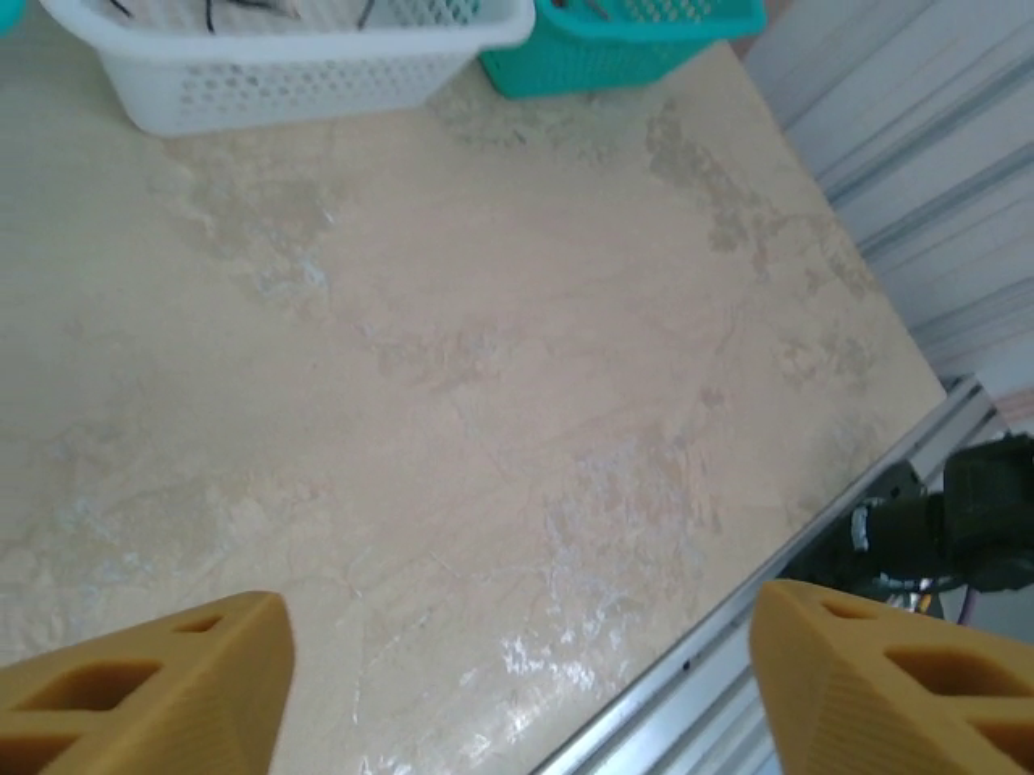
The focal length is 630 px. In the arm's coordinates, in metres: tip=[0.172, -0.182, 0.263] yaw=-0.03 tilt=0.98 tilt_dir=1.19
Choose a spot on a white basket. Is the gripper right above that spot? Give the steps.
White basket: pixel (214, 92)
Spot straight below the gripper: (270, 655)
Gap right in the picture ≈ -0.081 m
Gap up in the picture ≈ 0.268 m
Picture right, in the arm's axes = (cos(yaw), sin(yaw)) = (cos(-0.03), sin(-0.03)) = (1.000, -0.030)
Picture up, in the arm's axes = (-sin(yaw), cos(yaw)) = (0.030, 1.000)
Move = gap right * picture right + gap up * picture up = -0.081 * (1.000, -0.030) + 0.268 * (0.030, 1.000) = (-0.073, 0.270) m
New position = tip + move = (0.172, -0.182) + (-0.073, 0.270) = (0.099, 0.088) m
Length of the move = sqrt((-0.073)^2 + 0.270^2) = 0.280 m
Lined up (within 0.02 m)? 0.280 >= 0.02, so no
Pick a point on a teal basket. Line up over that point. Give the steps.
Teal basket: pixel (587, 44)
Spot straight below the gripper: (270, 655)
Gap right in the picture ≈ 0.132 m
Gap up in the picture ≈ 0.388 m
Picture right, in the arm's axes = (cos(yaw), sin(yaw)) = (cos(-0.03), sin(-0.03)) = (1.000, -0.030)
Picture up, in the arm's axes = (-sin(yaw), cos(yaw)) = (0.030, 1.000)
Move = gap right * picture right + gap up * picture up = 0.132 * (1.000, -0.030) + 0.388 * (0.030, 1.000) = (0.144, 0.384) m
New position = tip + move = (0.172, -0.182) + (0.144, 0.384) = (0.316, 0.202) m
Length of the move = sqrt(0.144^2 + 0.384^2) = 0.410 m
Lined up before the move (within 0.02 m)? 0.410 >= 0.02, so no
